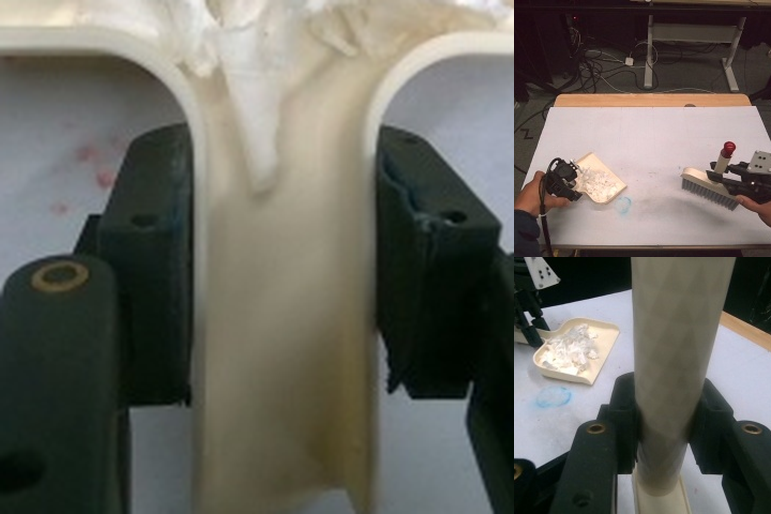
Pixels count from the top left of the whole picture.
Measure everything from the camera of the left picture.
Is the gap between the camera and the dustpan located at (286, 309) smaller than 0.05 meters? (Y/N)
N.
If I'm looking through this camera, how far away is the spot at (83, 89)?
0.108 meters.
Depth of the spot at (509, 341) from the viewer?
0.067 meters.
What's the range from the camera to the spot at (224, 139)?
0.094 meters.
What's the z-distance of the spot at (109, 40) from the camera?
0.081 meters.
